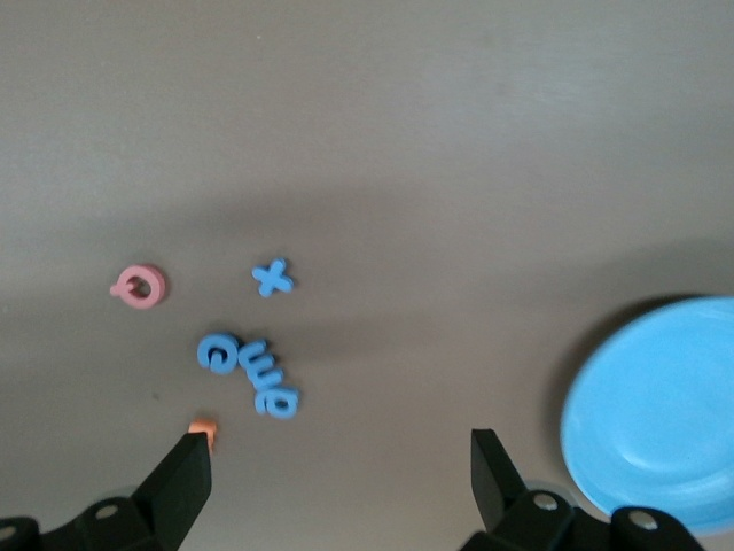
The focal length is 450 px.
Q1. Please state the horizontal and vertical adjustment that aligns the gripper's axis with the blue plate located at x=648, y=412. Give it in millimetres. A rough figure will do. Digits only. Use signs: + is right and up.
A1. (232, -68)

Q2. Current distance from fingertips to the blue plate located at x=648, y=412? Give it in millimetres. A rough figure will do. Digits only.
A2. 298

